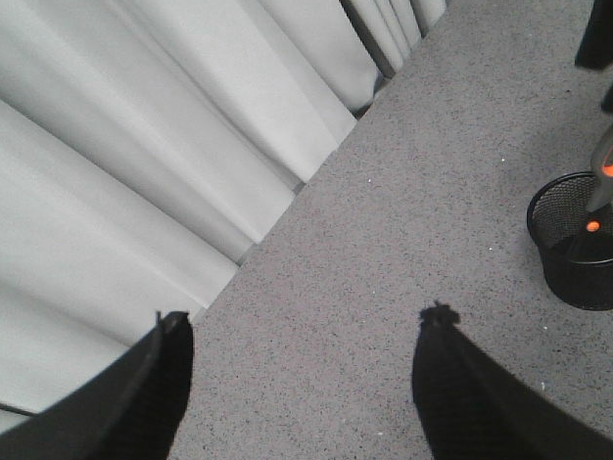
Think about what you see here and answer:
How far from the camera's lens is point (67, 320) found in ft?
1.79

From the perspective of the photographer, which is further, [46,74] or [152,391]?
[46,74]

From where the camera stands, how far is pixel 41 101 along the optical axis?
0.46 metres

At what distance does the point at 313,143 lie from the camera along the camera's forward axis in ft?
2.23

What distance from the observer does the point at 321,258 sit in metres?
0.61

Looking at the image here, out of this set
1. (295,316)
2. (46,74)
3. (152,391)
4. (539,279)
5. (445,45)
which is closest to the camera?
(152,391)

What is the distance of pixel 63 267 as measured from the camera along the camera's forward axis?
0.54m

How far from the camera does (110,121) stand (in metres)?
0.50

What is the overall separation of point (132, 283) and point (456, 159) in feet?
1.40

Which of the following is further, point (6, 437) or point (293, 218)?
point (293, 218)

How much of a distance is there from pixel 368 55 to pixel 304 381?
490mm

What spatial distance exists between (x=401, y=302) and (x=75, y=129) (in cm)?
38.4

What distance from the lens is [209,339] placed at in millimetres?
624

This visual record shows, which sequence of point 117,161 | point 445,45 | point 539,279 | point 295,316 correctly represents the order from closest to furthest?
point 539,279 < point 117,161 < point 295,316 < point 445,45

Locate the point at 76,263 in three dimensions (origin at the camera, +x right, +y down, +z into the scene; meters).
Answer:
(-0.254, 0.037, 0.539)

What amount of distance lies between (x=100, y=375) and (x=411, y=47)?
31.16 inches

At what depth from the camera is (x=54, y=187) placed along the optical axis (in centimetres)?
45.6

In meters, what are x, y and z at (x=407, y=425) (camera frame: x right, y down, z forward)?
(0.094, 0.182, 0.461)

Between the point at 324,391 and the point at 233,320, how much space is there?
0.535 feet

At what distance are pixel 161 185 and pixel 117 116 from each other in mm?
103

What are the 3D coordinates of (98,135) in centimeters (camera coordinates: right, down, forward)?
(-21.7, -9.9, 50.3)

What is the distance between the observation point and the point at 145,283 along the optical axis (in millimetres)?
589

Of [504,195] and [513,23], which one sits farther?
[513,23]
